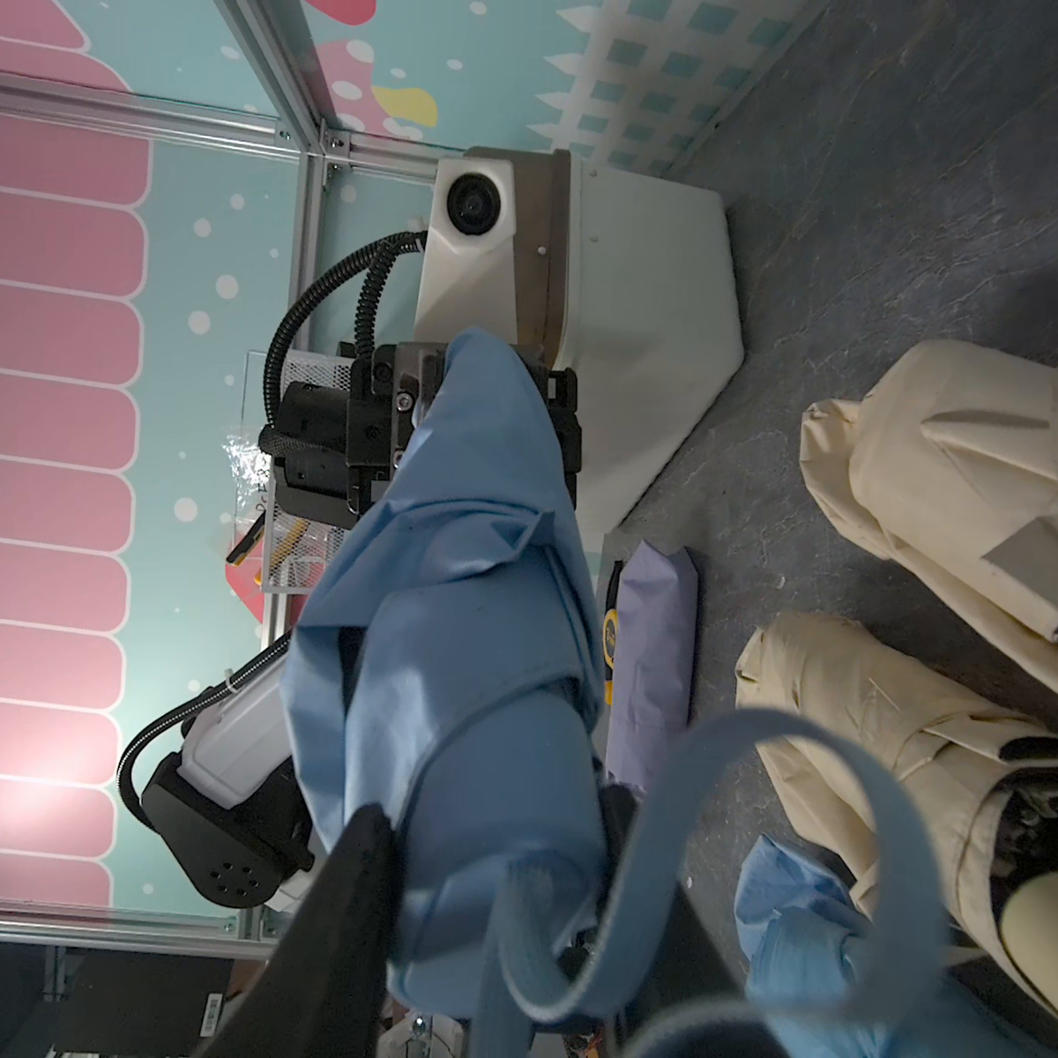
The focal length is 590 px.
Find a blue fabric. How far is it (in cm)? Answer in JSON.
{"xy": [511, 531], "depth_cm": 11.5}
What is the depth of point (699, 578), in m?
0.468
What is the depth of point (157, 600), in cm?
81.6
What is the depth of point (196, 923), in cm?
87.1
